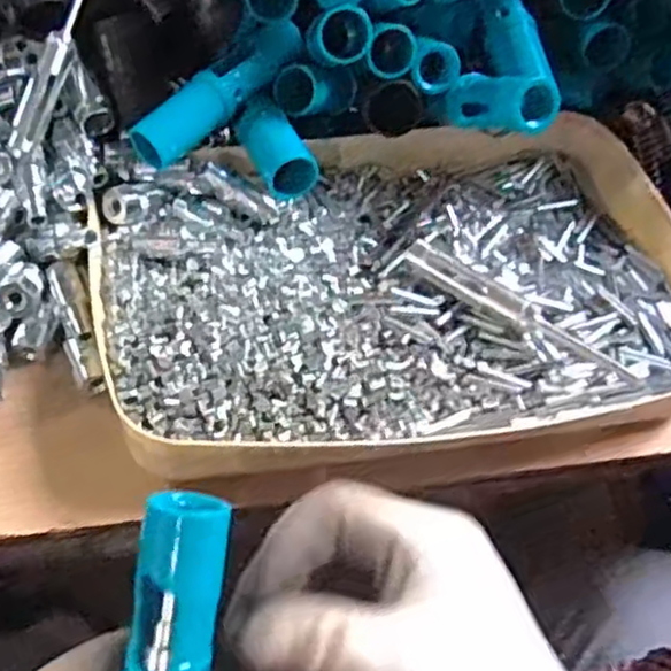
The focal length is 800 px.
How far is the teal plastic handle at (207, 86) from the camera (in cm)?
46.0
